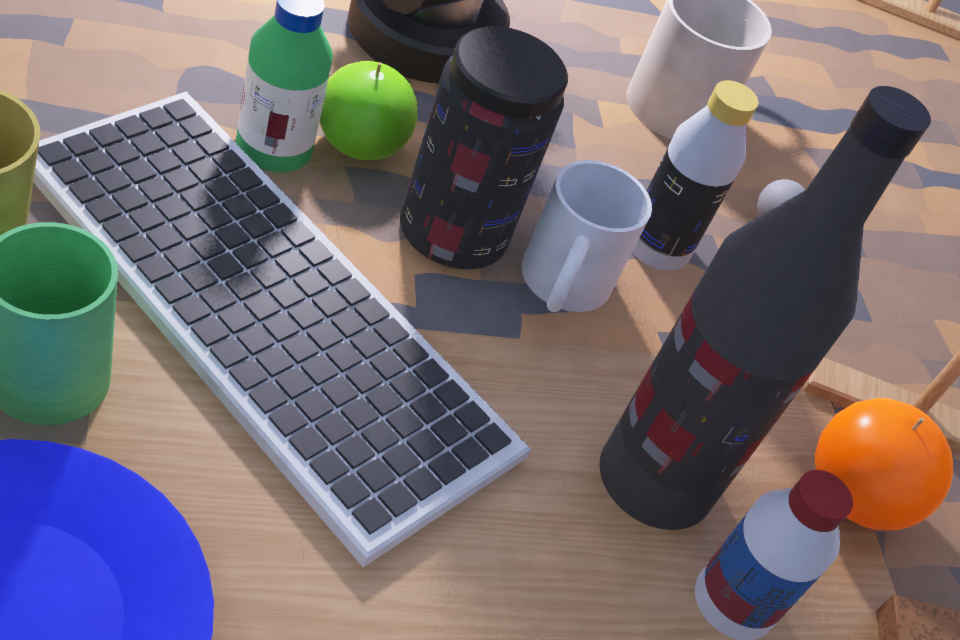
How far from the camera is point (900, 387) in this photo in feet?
2.839

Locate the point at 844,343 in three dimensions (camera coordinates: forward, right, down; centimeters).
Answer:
(89.8, 26.3, 1.7)

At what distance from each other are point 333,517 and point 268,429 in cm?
6.5

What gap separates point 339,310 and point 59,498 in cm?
20.6

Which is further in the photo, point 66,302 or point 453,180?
point 453,180

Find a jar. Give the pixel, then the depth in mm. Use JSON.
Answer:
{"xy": [483, 146], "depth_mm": 758}

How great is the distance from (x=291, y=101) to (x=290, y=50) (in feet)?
0.119

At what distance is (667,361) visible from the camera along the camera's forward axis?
2.234 feet

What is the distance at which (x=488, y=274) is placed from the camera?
2.788 ft

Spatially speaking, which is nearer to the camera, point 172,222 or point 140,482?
point 140,482

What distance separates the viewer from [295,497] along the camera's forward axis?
0.697 metres

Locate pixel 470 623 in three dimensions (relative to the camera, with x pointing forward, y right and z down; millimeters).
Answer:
(674, -5, 164)

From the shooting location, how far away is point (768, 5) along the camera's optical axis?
117.8 centimetres

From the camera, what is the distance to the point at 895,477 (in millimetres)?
737

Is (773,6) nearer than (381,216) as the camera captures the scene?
No

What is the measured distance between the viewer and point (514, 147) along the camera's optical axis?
75.9cm

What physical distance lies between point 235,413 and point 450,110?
0.223m

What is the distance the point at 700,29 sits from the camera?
1019mm

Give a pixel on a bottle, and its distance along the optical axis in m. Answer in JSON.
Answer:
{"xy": [696, 176], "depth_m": 0.833}
